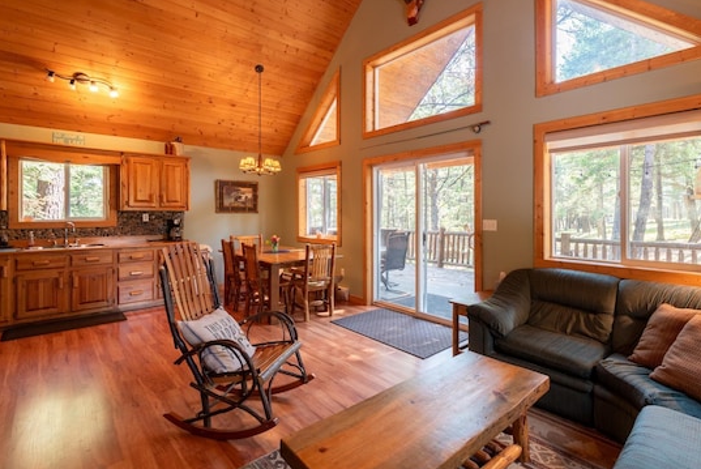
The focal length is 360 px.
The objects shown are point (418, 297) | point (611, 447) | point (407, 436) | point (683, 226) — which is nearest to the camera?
point (407, 436)

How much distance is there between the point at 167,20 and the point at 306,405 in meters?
4.70

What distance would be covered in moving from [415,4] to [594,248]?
140 inches

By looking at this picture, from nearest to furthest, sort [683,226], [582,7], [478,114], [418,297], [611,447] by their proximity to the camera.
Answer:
[611,447]
[683,226]
[582,7]
[478,114]
[418,297]

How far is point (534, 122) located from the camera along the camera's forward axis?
133 inches

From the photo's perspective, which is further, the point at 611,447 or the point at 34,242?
the point at 34,242

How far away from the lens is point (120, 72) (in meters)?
4.93

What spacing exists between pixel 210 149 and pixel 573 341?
20.4 ft

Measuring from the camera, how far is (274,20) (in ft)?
16.5

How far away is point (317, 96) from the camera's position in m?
6.30

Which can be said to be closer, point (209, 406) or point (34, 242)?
point (209, 406)

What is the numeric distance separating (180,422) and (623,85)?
413 cm

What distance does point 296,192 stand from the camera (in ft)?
22.6

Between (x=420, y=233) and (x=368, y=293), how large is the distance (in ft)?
4.21

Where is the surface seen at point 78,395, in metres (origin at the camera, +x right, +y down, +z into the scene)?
(-2.06, 1.23, 2.89)

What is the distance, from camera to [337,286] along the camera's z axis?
5.67m

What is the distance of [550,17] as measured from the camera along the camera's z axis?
3304 mm

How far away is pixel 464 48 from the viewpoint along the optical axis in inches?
166

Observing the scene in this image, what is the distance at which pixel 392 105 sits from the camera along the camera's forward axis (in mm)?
5149

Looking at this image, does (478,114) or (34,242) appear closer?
(478,114)

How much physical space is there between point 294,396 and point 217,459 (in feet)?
2.47

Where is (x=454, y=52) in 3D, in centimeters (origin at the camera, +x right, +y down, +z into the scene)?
(129, -221, 433)

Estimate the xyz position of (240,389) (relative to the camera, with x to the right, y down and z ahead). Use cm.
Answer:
(-74, 107, 253)
